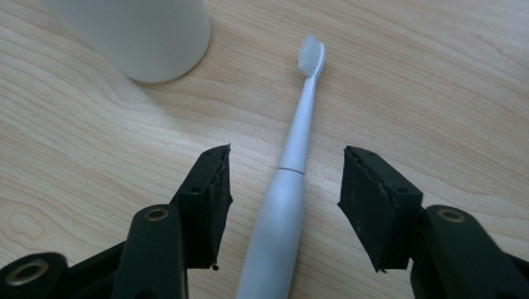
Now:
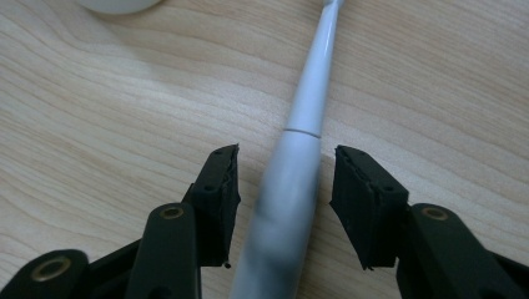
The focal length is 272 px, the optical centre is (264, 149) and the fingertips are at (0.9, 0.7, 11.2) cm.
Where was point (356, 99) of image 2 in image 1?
[332, 145]
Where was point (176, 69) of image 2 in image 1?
[196, 122]
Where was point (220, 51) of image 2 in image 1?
[229, 109]
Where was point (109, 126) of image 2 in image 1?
[142, 165]
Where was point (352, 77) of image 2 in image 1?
[329, 129]
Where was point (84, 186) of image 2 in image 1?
[120, 212]
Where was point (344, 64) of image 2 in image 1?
[323, 118]
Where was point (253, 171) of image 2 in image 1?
[254, 200]
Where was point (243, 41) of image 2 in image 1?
[247, 102]
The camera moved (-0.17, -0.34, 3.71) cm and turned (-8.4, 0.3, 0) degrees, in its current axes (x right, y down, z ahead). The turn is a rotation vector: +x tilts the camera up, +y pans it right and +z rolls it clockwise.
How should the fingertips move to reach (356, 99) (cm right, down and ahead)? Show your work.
Match in image 1: (332, 145)
Lens distortion: small
Without the rotation = (332, 145) rotated by (8.4, -0.3, 0) degrees = (331, 105)
Parallax in x = 331 - 356 = -25 px
Pixels from centre = 331 - 264 = 67 px
Depth = (focal length * move right - pixels from centre * move ahead) / parallax = (272 * (-0.17) - 67 * 3.71) / (-25) = (-46.24 - 248.57) / (-25) = -294.81 / (-25) = 11.8 cm
Right of the camera = (x - centre x) * depth / focal length = (356 - 264) * 11.8 / 272 = 4.0 cm
Down from the camera = (y - centre y) * depth / focal length = (99 - 149) * 11.8 / 272 = -2.2 cm
From the fingertips = (right, down, depth) - fingertips = (4.0, -2.2, 11.8) - (0.9, 0.7, 11.2) = (3.1, -2.9, 0.6) cm
Is that point where the fingertips would close? no
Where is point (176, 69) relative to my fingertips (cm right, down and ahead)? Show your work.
Match in image 1: (196, 122)
Lens distortion: small
Without the rotation = (196, 122) rotated by (8.4, -0.3, 0) degrees = (193, 81)
Parallax in x = 193 - 176 = 17 px
Pixels from centre = 193 - 264 = -71 px
Depth = (focal length * move right - pixels from centre * move ahead) / parallax = (272 * (-0.17) - (-71) * 3.71) / 17 = (-46.24 - (-263.41)) / 17 = 217.17 / 17 = 12.8 cm
Right of the camera = (x - centre x) * depth / focal length = (176 - 264) * 12.8 / 272 = -4.1 cm
Down from the camera = (y - centre y) * depth / focal length = (69 - 149) * 12.8 / 272 = -3.8 cm
From the fingertips = (right, down, depth) - fingertips = (-4.1, -3.8, 12.8) - (0.9, 0.7, 11.2) = (-5.0, -4.5, 1.6) cm
Is that point where the fingertips would close? no
